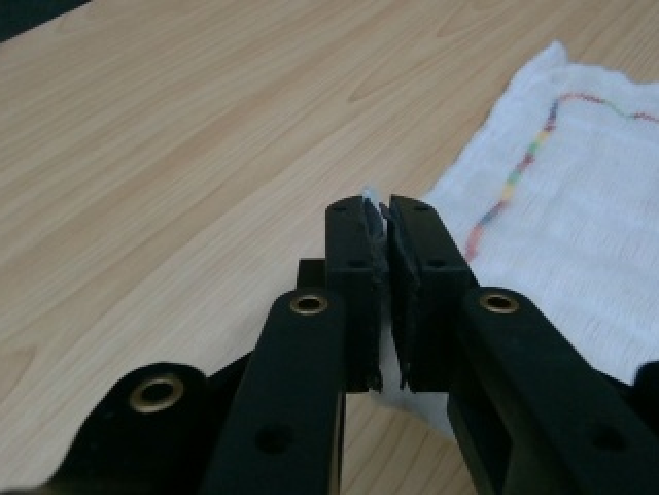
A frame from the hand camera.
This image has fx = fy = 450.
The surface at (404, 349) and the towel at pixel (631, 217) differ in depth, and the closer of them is the surface at (404, 349).
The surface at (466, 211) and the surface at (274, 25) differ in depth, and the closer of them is the surface at (466, 211).
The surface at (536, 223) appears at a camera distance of 184mm.
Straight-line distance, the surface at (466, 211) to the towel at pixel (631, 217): 70mm.
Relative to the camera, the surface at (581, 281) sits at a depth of 169mm.
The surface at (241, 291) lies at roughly 172mm from the camera.
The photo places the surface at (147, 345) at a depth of 162mm.
